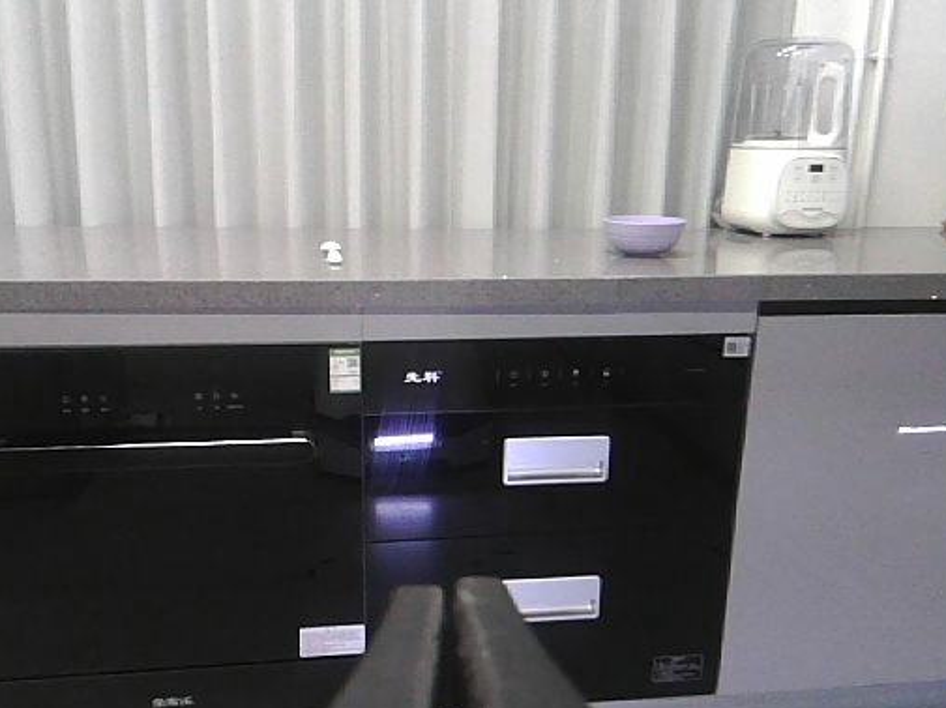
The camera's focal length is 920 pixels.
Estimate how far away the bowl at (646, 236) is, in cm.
143.7
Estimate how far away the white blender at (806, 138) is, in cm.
171.3
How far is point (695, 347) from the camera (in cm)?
136.0
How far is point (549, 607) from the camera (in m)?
1.464
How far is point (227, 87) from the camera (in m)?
1.768
